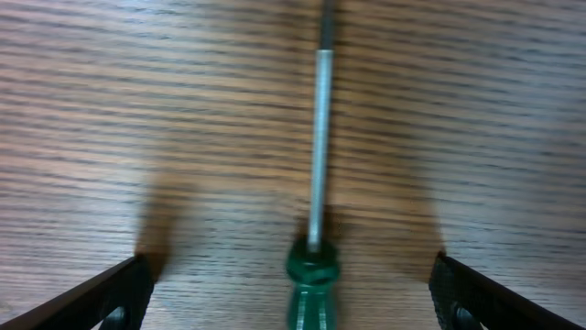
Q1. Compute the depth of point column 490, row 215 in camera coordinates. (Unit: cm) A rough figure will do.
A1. Roughly 9 centimeters.

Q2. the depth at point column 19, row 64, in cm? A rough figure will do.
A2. Roughly 7 centimeters.

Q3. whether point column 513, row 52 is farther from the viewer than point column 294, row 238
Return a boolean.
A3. False

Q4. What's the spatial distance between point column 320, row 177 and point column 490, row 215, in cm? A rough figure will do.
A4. Roughly 5 centimeters.

